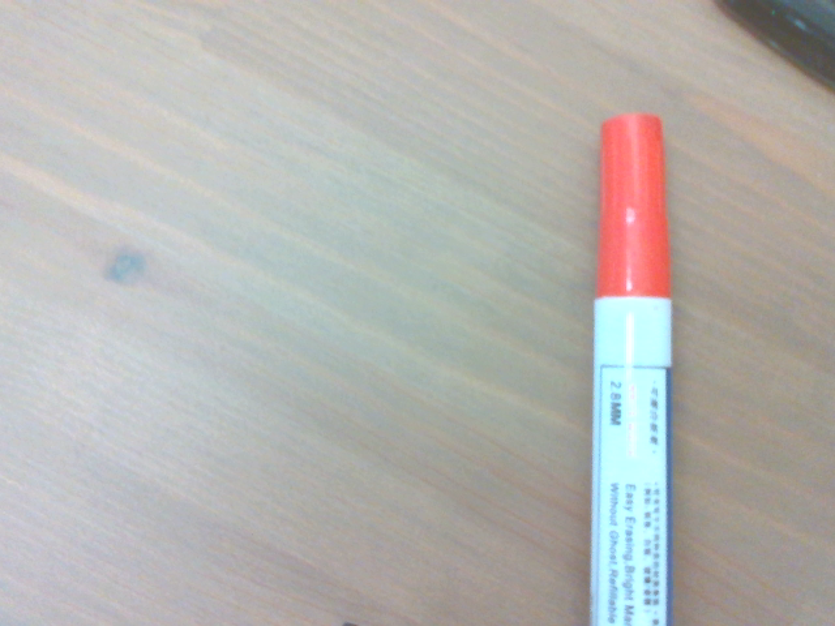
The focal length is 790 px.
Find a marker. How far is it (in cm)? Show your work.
Location: (633, 309)
Endpoints: (594, 369), (669, 369)
Size in the image = 669 − 594 = 75 px
Actual size ≈ 1.6 cm
Depth = focal length × actual size ÷ size in the image = 790 × 1.6 ÷ 75 = 16.9 cm
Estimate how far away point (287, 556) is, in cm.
17.8
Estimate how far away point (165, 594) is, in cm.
17.8
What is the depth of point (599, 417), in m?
0.172
